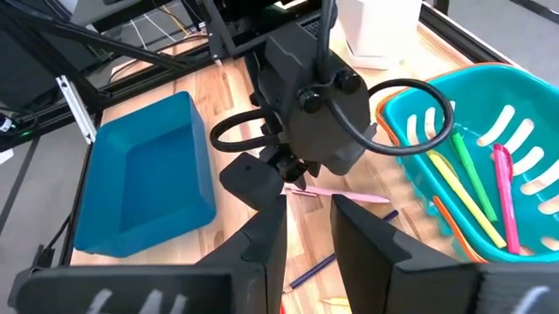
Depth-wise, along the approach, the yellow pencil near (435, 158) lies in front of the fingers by twenty-six centimetres.
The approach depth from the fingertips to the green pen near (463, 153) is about twenty-five centimetres.
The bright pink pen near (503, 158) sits thirty-five centimetres from the camera.
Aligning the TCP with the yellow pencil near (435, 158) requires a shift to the right.
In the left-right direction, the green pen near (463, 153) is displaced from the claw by twenty-two centimetres to the right.
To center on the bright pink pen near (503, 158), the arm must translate right.
